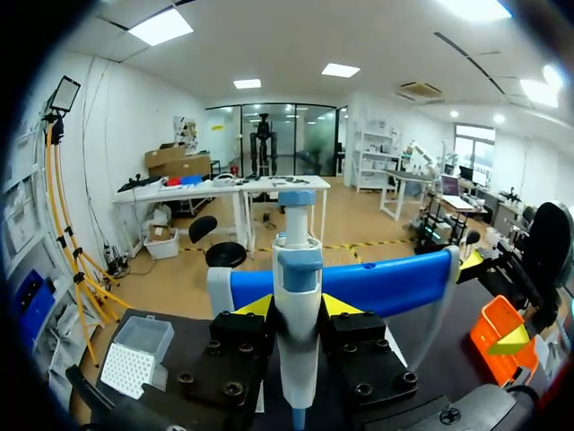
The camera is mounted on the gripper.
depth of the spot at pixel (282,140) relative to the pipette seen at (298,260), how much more Looks like 5.14 meters.
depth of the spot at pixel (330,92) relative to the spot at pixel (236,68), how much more Looks like 1.65 meters.
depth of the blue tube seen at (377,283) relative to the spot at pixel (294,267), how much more Looks like 0.09 meters.
